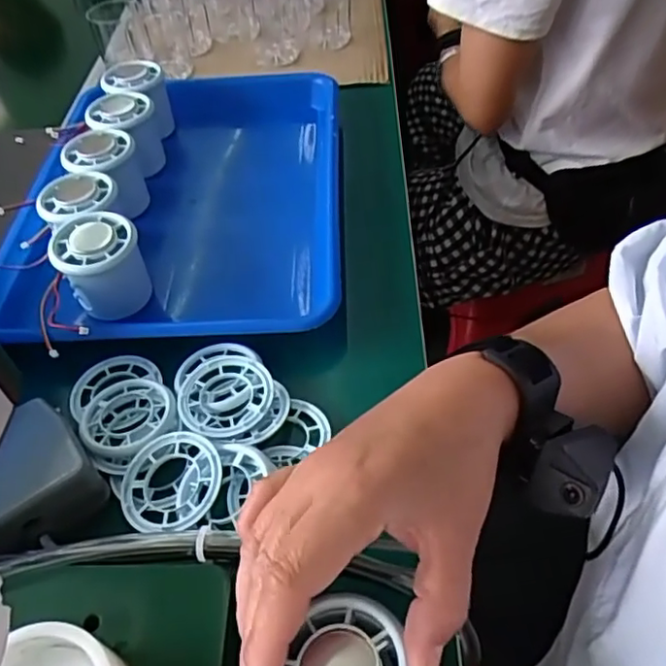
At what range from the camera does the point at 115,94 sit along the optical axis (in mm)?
517

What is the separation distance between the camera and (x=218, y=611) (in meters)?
0.26

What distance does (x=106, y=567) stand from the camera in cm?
27.2

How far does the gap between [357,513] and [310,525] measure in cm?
1.8

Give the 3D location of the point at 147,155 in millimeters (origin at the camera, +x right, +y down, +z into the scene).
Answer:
(-158, -151, 514)

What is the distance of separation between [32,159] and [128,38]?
0.21 m

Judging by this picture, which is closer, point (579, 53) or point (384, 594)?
point (384, 594)

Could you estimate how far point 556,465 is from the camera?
258mm

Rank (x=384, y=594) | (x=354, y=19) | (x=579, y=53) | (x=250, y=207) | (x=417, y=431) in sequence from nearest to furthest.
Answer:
(x=417, y=431)
(x=384, y=594)
(x=250, y=207)
(x=579, y=53)
(x=354, y=19)

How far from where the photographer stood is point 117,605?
26.1 centimetres

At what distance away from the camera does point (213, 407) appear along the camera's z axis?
0.36m

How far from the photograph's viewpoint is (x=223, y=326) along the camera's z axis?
0.39 meters

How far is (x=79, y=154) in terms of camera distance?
1.519ft

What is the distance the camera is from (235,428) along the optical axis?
349 millimetres

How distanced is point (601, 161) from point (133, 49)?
0.54 meters

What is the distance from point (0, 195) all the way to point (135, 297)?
0.20 metres

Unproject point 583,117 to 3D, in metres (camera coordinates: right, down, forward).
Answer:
(0.271, -0.232, 0.653)

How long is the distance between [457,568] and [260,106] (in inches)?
19.69

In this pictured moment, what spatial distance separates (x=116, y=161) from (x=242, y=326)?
0.18 metres

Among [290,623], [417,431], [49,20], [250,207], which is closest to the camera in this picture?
[290,623]

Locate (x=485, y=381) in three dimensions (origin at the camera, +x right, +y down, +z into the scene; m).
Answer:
(0.069, 0.022, 0.272)

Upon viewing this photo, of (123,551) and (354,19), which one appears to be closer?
(123,551)
